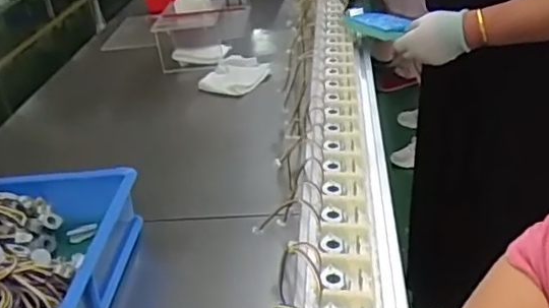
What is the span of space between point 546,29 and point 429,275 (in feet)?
2.464

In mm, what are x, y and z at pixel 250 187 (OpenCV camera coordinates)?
(-51, 71, 1279)

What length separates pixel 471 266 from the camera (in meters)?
1.472

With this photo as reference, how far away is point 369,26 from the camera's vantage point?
1.090 m

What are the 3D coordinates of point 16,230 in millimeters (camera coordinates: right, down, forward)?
(-332, 98, 775)

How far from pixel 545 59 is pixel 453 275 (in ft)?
1.835

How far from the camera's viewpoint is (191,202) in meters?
1.326

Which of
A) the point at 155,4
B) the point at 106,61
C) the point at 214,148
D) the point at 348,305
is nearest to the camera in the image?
the point at 348,305

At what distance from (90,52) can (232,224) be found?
2.956 ft

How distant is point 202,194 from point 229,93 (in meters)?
0.233

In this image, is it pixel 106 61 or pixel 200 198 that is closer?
pixel 200 198

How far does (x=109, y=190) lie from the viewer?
891 millimetres

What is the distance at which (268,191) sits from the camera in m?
1.264

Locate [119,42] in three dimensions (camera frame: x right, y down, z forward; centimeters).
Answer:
(-42.7, -30.8, 165.8)

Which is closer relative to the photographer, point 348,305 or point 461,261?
point 348,305

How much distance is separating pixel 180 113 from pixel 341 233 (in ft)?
2.568

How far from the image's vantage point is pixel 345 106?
35.41 inches

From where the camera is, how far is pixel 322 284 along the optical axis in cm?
55.4

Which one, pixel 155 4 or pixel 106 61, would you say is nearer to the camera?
pixel 106 61

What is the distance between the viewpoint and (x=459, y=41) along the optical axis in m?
0.974

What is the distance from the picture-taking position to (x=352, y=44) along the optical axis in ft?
3.682

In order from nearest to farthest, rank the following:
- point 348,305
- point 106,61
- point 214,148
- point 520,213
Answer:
point 348,305, point 214,148, point 520,213, point 106,61

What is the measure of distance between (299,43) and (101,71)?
578 mm
